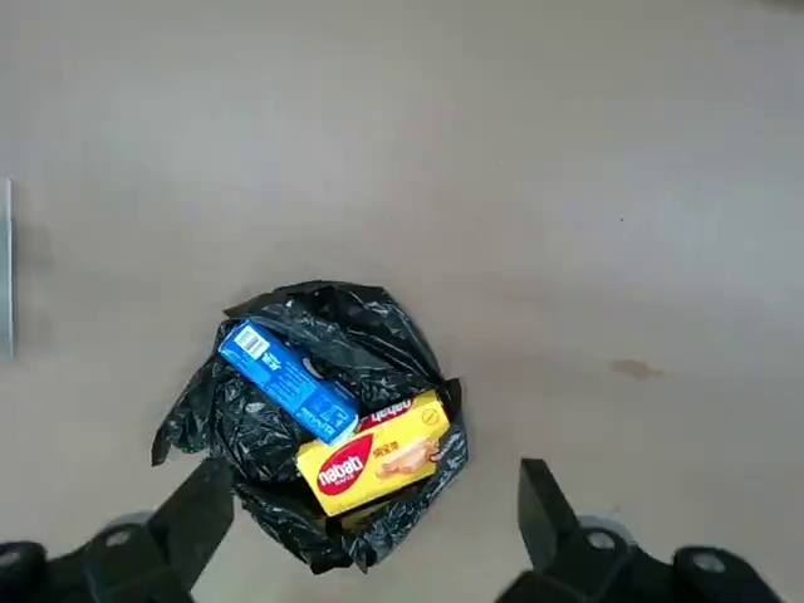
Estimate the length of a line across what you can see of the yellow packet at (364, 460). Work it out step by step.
Real span ≈ 19.9 cm
Edges: (309, 485), (449, 424)
Span in the image = √((449 - 309)² + (485 - 424)²) = 153 px
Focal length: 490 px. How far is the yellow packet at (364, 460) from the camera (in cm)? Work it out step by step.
Distance from the camera = focal length × real span / span in the image = 490 × 19.9 / 153 = 63.7 cm
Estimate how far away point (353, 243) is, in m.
0.60
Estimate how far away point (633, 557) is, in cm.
9.4
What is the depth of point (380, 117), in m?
0.57
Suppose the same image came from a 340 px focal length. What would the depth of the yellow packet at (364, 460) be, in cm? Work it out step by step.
Distance from the camera = focal length × real span / span in the image = 340 × 19.9 / 153 = 44.2 cm
